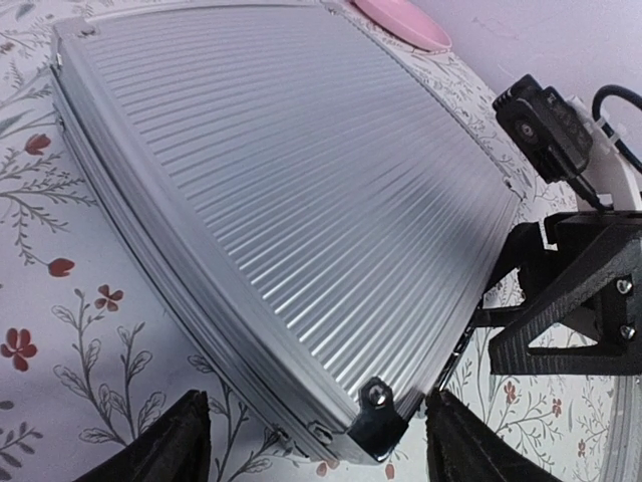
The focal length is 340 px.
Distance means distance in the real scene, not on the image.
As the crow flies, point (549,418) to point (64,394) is 12 in.
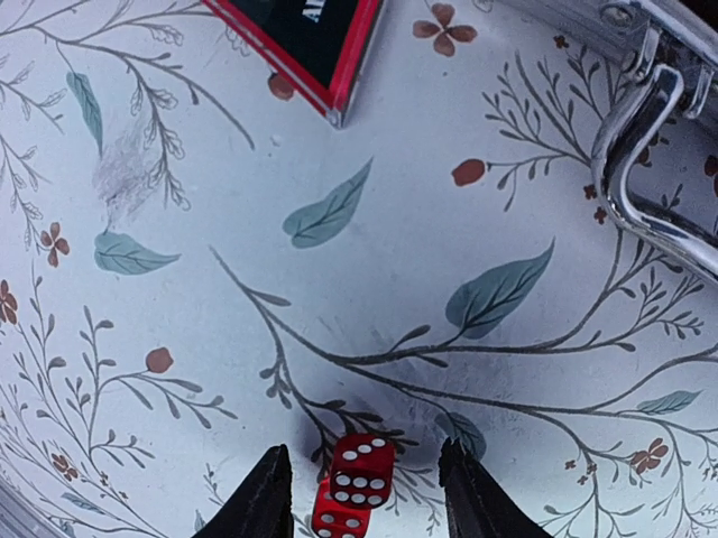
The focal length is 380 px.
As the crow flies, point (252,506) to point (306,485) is 2 in.
